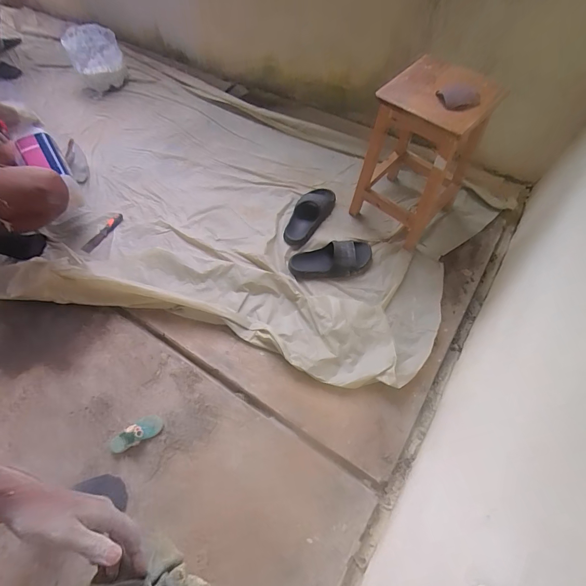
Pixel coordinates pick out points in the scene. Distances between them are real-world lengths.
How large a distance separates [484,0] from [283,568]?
1.711 meters

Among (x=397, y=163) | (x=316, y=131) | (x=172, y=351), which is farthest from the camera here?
(x=316, y=131)

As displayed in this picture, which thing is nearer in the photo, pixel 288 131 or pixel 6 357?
pixel 6 357

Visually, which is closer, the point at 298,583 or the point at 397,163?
the point at 298,583

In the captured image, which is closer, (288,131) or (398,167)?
(398,167)

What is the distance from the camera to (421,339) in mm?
1143

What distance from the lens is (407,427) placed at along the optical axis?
100.7 centimetres

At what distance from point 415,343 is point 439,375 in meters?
0.125

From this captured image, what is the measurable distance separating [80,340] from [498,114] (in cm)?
175.5

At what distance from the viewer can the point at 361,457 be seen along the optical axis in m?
0.979

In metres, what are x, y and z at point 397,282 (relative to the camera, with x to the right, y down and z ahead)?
(0.383, -0.039, 1.265)

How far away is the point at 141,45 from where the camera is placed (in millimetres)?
2096

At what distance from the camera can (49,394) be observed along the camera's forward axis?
1.102 meters

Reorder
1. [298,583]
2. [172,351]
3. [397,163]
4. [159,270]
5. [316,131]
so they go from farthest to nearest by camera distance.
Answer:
[316,131], [397,163], [159,270], [172,351], [298,583]

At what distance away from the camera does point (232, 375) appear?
1.113 meters

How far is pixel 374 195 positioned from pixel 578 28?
0.760 metres

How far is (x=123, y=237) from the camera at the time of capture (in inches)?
55.72

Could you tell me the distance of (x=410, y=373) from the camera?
1.046 m

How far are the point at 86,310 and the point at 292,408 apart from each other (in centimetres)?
81.8

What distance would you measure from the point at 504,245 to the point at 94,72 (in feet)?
7.093

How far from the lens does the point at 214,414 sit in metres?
1.050

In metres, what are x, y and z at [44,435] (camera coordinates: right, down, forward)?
(-0.742, 0.425, 1.034)

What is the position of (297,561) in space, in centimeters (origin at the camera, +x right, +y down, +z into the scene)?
(1.2, 67.7, 87.2)
